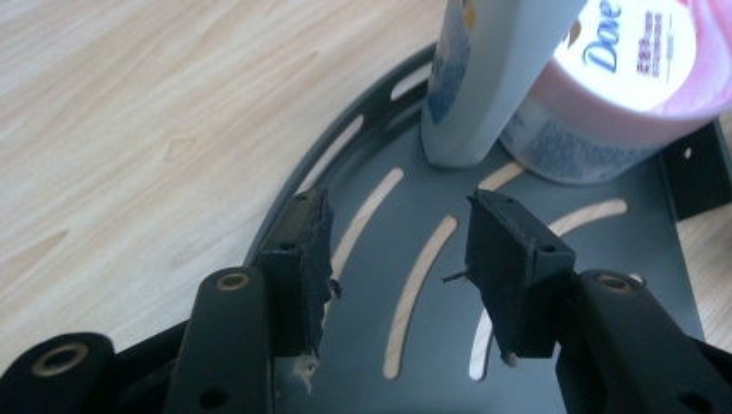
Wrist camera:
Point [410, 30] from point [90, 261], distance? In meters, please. around 0.231 metres
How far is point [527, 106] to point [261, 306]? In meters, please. around 0.159 metres
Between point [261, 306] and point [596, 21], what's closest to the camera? point [261, 306]
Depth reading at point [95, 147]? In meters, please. around 0.219 metres
